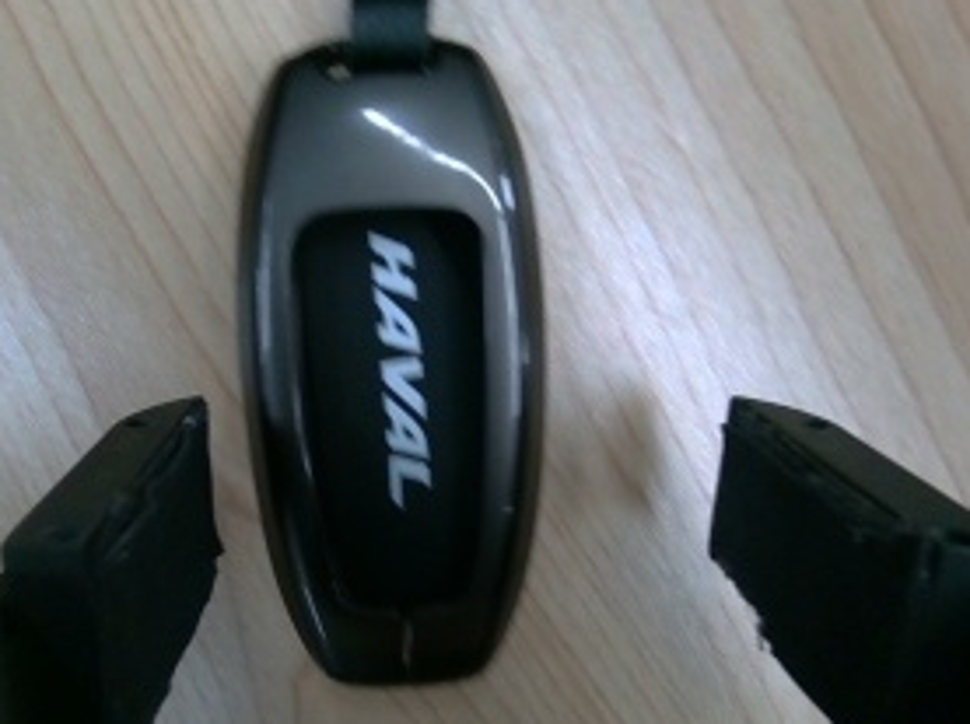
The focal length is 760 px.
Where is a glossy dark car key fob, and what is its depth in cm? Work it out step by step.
Position in the image: (390, 316)
Edges: (243, 332), (541, 332)
Size in pixels = 541 - 243 = 298 px
Real size ≈ 4.0 cm
Distance from the camera = focal length · real size / size in pixels = 760 · 4.0 / 298 = 10.2 cm
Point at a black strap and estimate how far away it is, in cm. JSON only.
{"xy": [379, 43], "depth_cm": 10.2}
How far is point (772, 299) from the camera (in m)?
0.12
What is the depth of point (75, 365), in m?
0.12
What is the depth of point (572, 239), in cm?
11.6
